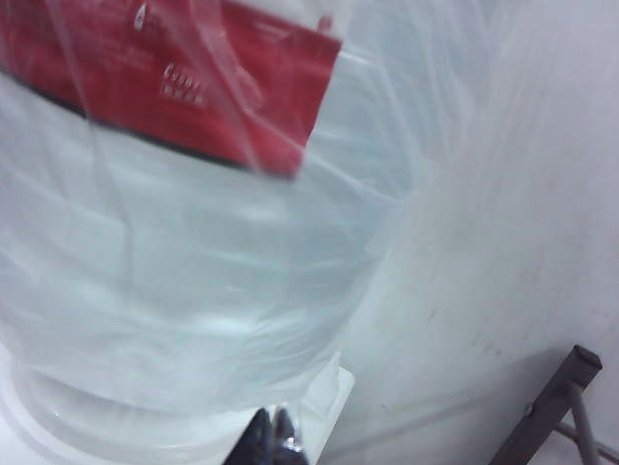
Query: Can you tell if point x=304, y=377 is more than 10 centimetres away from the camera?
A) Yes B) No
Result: A
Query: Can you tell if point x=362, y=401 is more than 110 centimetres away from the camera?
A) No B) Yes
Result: A
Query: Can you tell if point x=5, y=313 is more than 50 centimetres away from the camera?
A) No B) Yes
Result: A
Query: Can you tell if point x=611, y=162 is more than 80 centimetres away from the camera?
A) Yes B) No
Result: B
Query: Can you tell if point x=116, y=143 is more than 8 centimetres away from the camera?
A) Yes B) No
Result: A
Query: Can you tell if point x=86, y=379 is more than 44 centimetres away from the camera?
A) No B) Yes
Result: A
